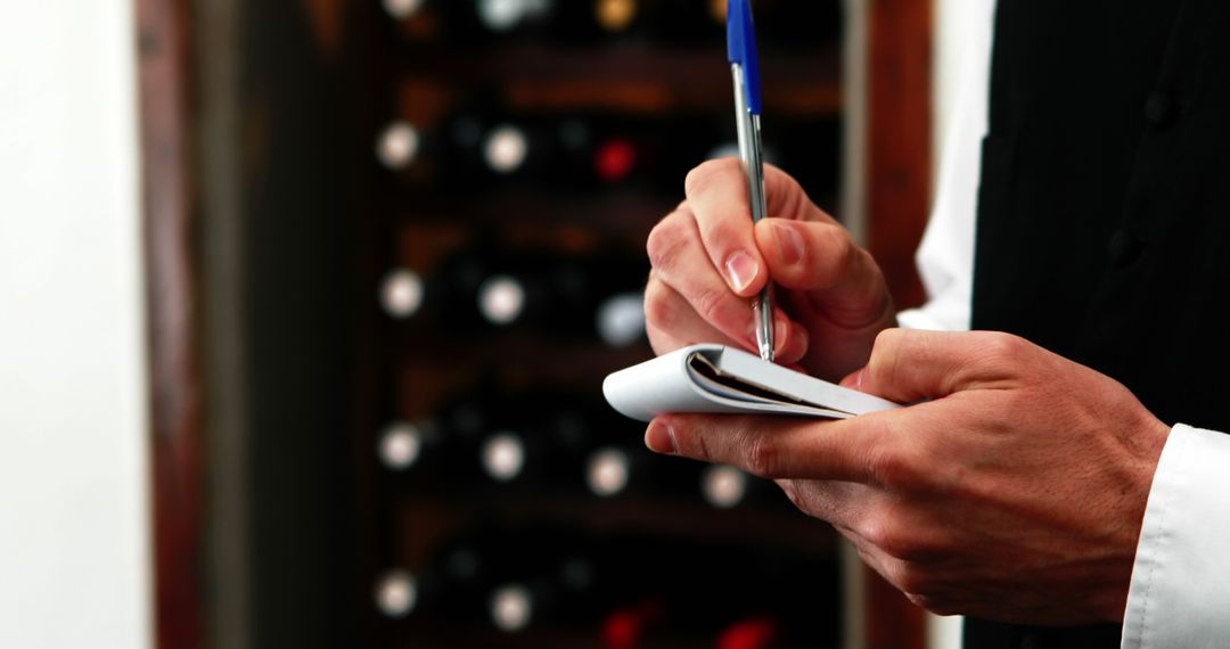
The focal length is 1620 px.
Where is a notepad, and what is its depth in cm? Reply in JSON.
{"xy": [728, 388], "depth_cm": 50.0}
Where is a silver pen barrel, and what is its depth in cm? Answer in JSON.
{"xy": [755, 200], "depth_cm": 57.0}
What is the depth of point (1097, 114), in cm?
61.1
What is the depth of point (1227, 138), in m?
0.564
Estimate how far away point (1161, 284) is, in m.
0.573
